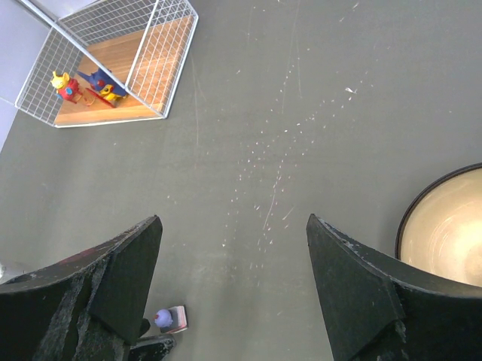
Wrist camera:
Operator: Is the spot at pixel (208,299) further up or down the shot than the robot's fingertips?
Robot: The spot at pixel (208,299) is further down in the shot.
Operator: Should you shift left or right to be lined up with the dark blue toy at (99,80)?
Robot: It's left for the dark blue toy at (99,80).
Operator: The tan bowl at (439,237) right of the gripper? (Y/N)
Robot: Y
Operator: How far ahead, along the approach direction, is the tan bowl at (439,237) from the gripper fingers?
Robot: Estimated 3cm.
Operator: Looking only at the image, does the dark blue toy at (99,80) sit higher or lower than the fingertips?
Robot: In the image, the dark blue toy at (99,80) appears higher than the fingertips.
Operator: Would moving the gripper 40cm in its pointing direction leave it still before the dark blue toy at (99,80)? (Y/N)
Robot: N
